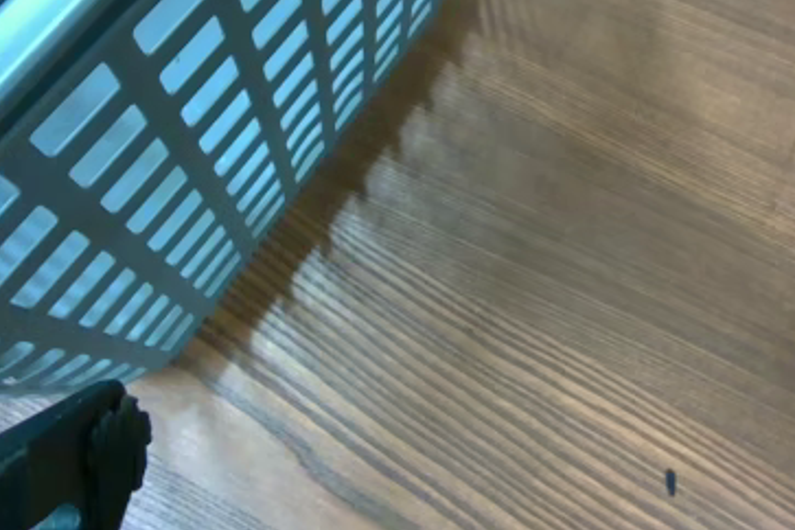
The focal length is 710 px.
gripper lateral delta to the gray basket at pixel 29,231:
Left: 125 mm.
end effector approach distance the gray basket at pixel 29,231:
92 mm.
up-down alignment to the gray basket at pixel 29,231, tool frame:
Down: 27 mm.
